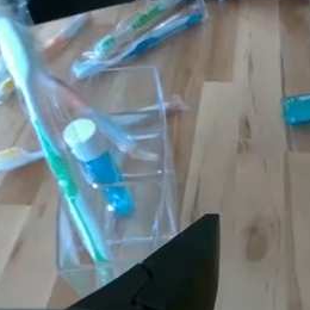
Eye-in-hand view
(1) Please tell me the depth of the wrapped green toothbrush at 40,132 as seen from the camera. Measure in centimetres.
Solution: Roughly 23.8 cm.
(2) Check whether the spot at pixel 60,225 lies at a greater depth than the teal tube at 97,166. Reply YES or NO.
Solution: YES
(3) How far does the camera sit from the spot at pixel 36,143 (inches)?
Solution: 16.5 in or so.
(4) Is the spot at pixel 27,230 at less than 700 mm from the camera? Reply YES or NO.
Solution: YES
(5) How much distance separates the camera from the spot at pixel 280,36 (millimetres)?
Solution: Roughly 483 mm from the viewpoint.
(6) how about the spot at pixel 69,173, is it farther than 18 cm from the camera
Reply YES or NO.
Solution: YES
